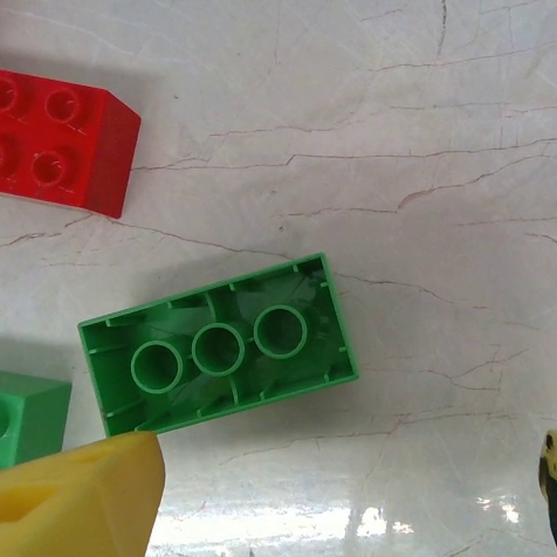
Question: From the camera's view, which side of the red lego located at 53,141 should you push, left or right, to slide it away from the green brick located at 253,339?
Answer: right

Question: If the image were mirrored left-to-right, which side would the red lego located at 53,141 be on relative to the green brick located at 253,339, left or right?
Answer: right

